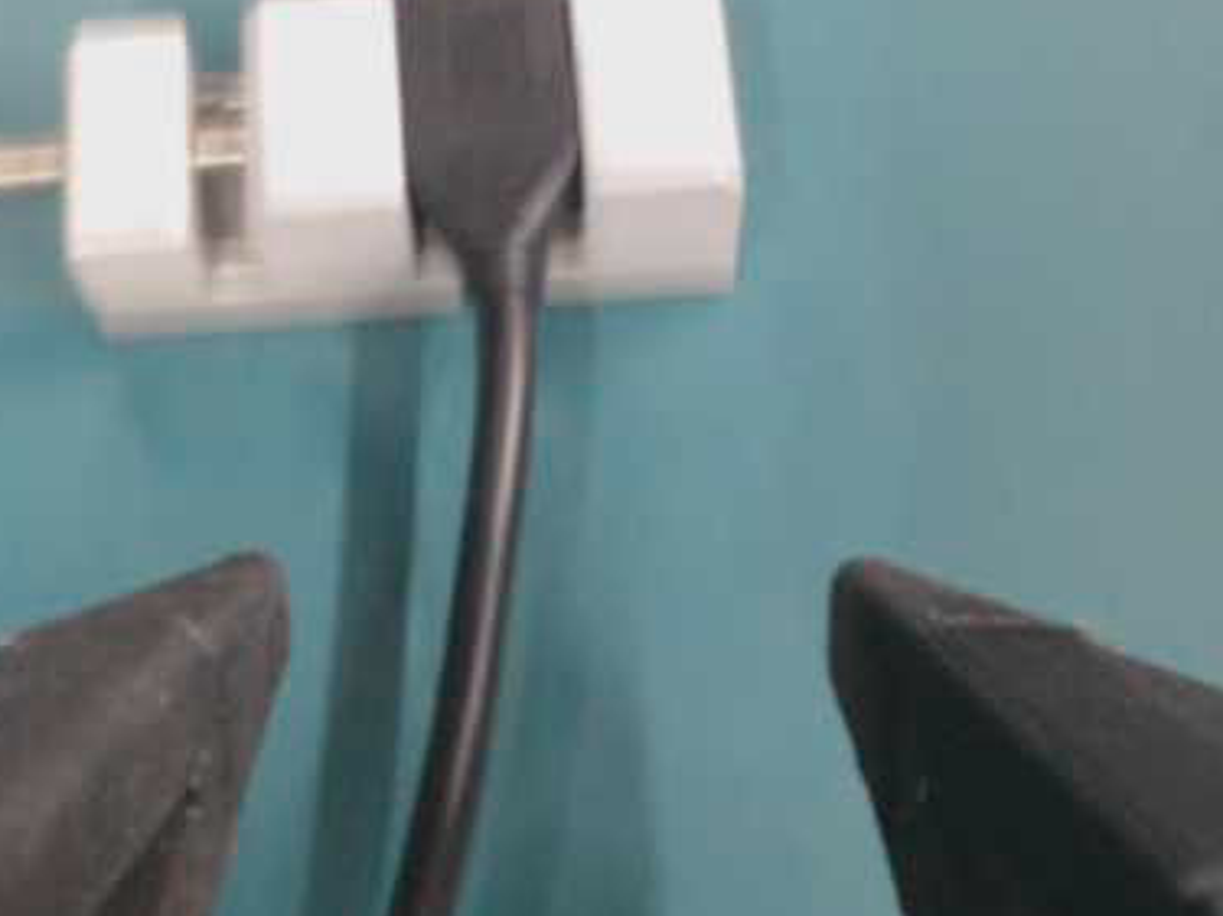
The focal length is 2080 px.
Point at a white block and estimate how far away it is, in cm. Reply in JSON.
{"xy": [647, 14], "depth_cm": 21.3}
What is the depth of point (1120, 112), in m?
0.24
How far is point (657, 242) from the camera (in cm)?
21.4
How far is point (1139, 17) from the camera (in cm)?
24.2
